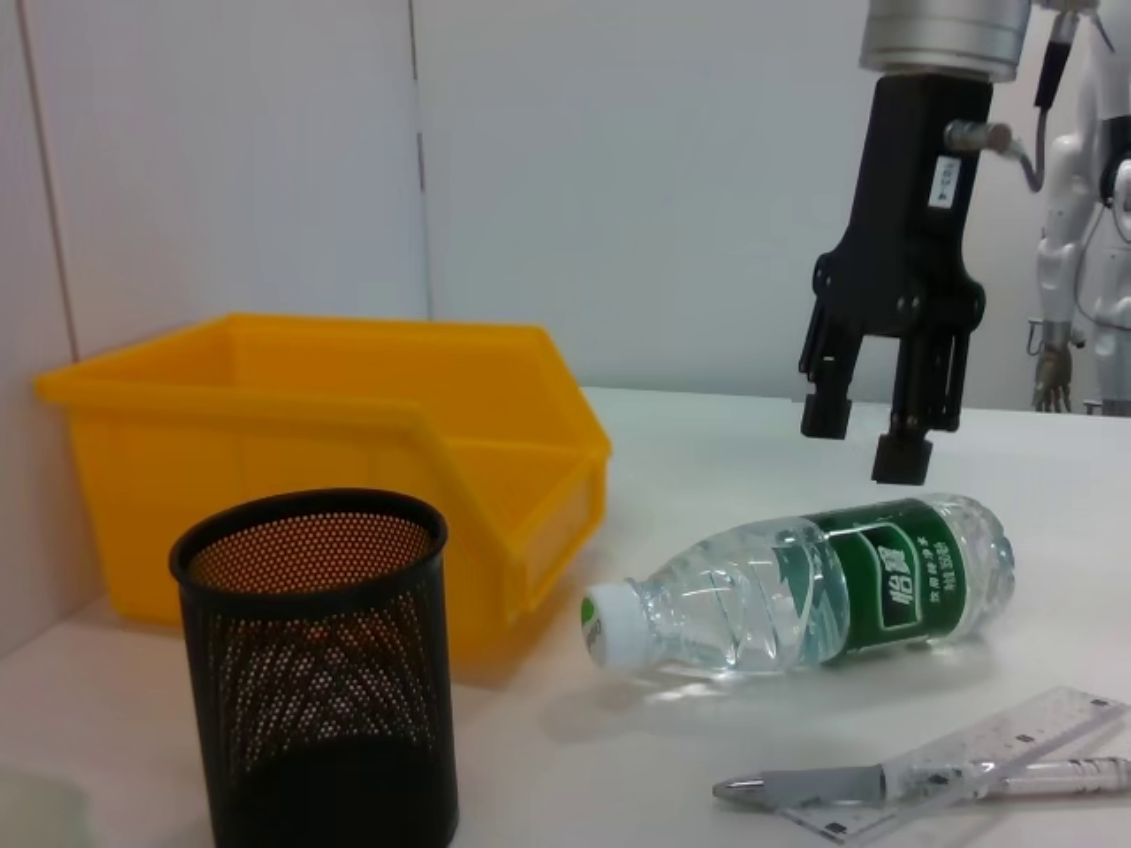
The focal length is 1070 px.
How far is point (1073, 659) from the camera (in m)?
0.45
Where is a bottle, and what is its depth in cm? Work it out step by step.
Position in the image: (771, 596)
Edges: (583, 628), (1012, 556)
Size in the image = sqrt((1012 - 583)^2 + (628 - 556)^2) = 435 px
Actual size: about 18.3 cm
Depth = focal length * actual size / size in the image = 1070 * 18.3 / 435 = 45.0 cm
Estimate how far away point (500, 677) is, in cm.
44.9
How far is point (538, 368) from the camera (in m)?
0.53
